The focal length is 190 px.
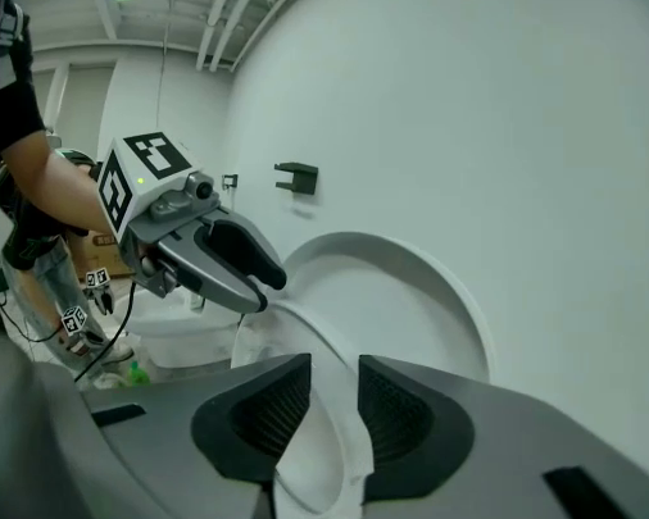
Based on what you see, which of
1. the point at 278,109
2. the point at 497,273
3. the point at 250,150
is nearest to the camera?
the point at 497,273

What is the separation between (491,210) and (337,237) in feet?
0.99

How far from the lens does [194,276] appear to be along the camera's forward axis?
143 mm

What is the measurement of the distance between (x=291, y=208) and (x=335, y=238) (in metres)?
0.66

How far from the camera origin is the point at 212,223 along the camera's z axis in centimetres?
18.5

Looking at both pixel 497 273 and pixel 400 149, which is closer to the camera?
pixel 497 273

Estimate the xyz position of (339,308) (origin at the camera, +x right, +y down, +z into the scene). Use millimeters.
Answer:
(19, 64, 248)

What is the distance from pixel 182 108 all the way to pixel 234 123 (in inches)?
44.20

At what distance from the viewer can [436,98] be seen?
0.33 metres

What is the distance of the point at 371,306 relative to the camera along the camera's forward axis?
212mm

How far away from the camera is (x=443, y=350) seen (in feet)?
0.48

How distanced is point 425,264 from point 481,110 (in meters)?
0.39

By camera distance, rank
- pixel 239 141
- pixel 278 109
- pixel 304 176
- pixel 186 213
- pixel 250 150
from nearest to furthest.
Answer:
pixel 186 213 → pixel 304 176 → pixel 278 109 → pixel 250 150 → pixel 239 141

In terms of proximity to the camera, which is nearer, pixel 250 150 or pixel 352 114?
pixel 352 114

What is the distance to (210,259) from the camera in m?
0.15

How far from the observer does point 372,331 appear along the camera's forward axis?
208mm

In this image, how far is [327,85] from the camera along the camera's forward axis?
1.980 feet

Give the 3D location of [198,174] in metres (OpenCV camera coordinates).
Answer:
(-0.127, -0.085, 0.168)

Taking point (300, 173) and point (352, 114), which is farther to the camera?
point (300, 173)

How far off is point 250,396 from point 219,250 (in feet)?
0.61

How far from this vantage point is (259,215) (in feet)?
3.75

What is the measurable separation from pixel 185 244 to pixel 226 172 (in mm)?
2194

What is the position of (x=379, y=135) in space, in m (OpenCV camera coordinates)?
(0.145, -0.340, 0.464)
